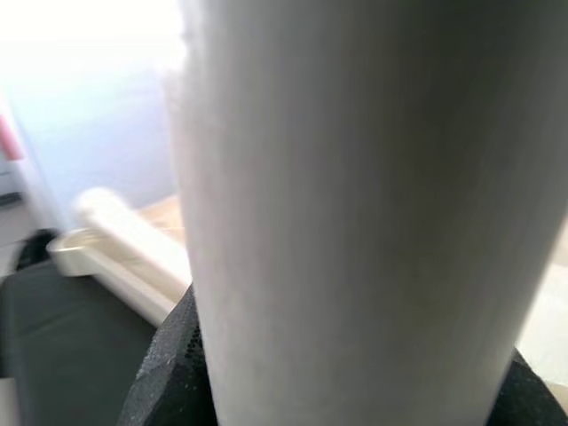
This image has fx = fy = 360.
Query: Distance of the point at <398, 74> from the lens? (Unit: centimeters) A rough figure will do. Reply in plain English.
Result: Approximately 4 cm.
Query: which is deeper the point at <210, 386> or the thick white table leg near <355, 205>
Reply in plain English.
Result: It would be the point at <210, 386>.
Query: Camera-to-point at <460, 183> range? (Unit: centimeters) A rough figure will do. Reply in plain English.
Result: Its depth is about 4 cm.
Query: depth of the point at <490, 72>
(Unit: centimeters) A rough figure will do. Reply in plain English.
Result: The point at <490, 72> sits about 4 cm away.
Query: What's the z-distance of the point at <524, 51> from the camera? (Unit: centimeters) A rough figure will do. Reply in plain English.
Result: Roughly 4 cm.
Query: I want to know how far the point at <294, 149> is from the camera. (Unit: centimeters) A rough figure will do. Reply in plain English.
Result: About 4 cm.
